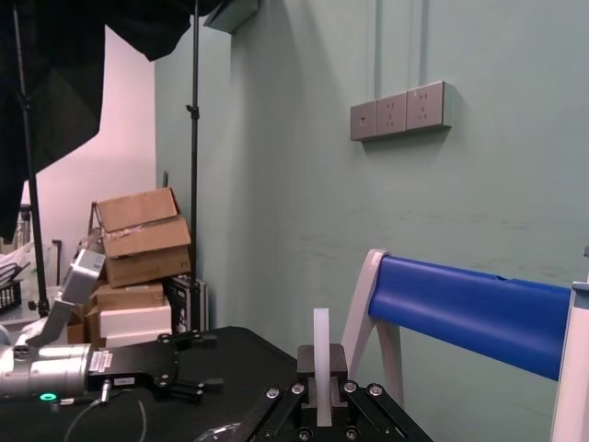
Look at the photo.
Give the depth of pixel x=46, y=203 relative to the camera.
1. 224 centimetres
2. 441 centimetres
1. 224 centimetres
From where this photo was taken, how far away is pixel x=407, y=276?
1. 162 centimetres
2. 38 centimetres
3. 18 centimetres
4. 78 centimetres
2. 38 centimetres
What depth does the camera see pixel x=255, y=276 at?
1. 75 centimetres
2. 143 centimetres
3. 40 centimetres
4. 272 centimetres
2. 143 centimetres
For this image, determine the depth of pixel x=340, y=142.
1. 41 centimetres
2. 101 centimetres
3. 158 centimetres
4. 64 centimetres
2. 101 centimetres
